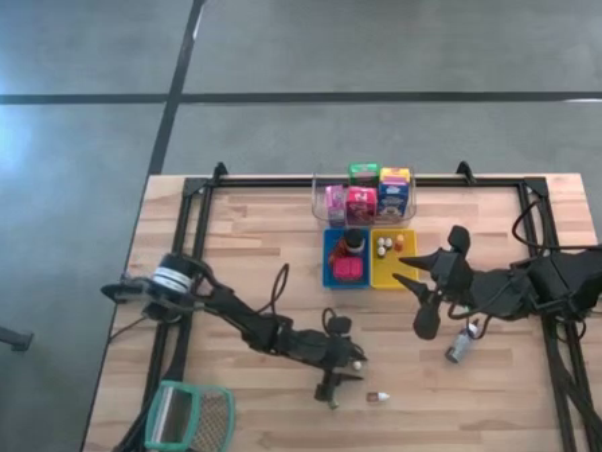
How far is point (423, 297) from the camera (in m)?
0.684
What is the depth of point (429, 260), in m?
0.708
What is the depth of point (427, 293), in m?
0.685
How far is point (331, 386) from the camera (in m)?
0.905
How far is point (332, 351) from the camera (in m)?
0.892
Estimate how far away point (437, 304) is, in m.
0.682
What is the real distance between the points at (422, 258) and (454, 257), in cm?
9.9
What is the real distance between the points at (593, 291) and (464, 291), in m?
0.365
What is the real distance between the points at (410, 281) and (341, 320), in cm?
30.7
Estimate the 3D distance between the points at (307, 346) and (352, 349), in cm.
17.5
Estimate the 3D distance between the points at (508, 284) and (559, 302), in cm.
10.1
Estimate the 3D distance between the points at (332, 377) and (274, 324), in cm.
17.1
